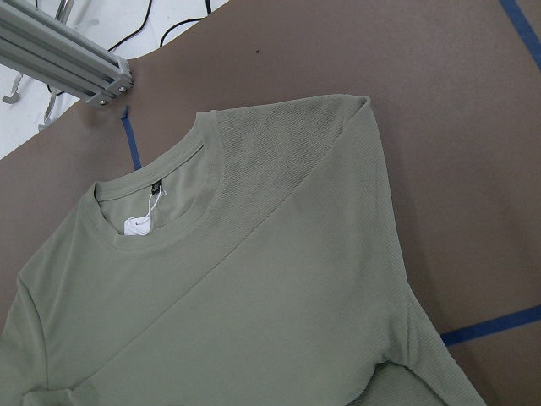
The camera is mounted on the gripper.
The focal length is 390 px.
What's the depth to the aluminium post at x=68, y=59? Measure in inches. 16.2
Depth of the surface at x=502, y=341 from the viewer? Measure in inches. 11.5
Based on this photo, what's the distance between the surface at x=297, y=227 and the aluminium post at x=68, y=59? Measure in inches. 11.8
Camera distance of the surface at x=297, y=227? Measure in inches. 14.6
